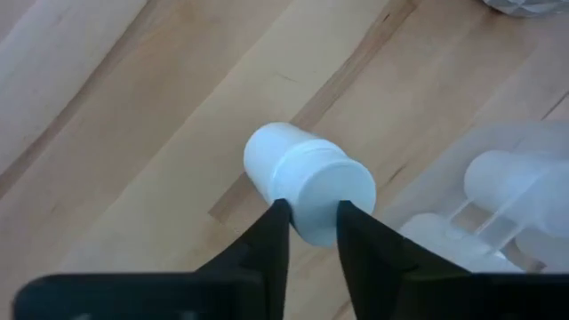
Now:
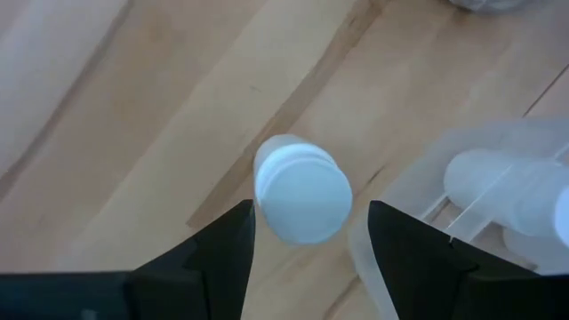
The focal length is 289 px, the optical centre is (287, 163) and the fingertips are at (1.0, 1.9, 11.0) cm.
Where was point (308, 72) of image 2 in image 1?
[340, 66]
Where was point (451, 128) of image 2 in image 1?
[472, 130]
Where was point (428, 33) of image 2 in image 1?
[458, 33]
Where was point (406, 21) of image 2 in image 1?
[439, 20]
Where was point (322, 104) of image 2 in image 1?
[350, 100]
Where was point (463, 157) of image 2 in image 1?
[484, 160]
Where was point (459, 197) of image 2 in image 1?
[481, 199]
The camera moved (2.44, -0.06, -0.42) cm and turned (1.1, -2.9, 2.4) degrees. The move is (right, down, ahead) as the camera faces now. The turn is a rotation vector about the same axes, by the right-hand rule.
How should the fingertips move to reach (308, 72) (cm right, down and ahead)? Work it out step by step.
In image 1: (340, 66)
Lens distortion: small
Corrected for the turn = (340, 66) rotated by (-1.1, 2.9, -2.4) degrees = (351, 69)
Disparity in x = 351 - 308 = 43 px
Pixels from centre = 351 - 287 = 64 px
Depth = (focal length * move right - pixels from centre * move ahead) / disparity = (289 * 2.44 - 64 * (-0.42)) / 43 = (705.16 - (-26.88)) / 43 = 732.04 / 43 = 17.0 cm
Right of the camera = (x - centre x) * depth / focal length = (308 - 287) * 17.0 / 289 = 1.2 cm
Down from the camera = (y - centre y) * depth / focal length = (72 - 163) * 17.0 / 289 = -5.4 cm
Offset = (right, down, depth) - fingertips = (1.2, -5.4, 17.0) - (1.0, 1.9, 11.0) = (0.2, -7.3, 6.0) cm
Is that point where the fingertips would close? no
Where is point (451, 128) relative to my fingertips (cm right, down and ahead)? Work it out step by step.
In image 1: (472, 130)
Lens distortion: small
Corrected for the turn = (472, 130) rotated by (-1.1, 2.9, -2.4) degrees = (491, 126)
Disparity in x = 491 - 451 = 40 px
Pixels from centre = 491 - 287 = 204 px
Depth = (focal length * move right - pixels from centre * move ahead) / disparity = (289 * 2.44 - 204 * (-0.42)) / 40 = (705.16 - (-85.68)) / 40 = 790.84 / 40 = 19.8 cm
Right of the camera ≈ 11.4 cm
Down from the camera ≈ -2.4 cm
Offset = (right, down, depth) - fingertips = (11.4, -2.4, 19.8) - (1.0, 1.9, 11.0) = (10.4, -4.3, 8.8) cm
Is that point where the fingertips would close? no
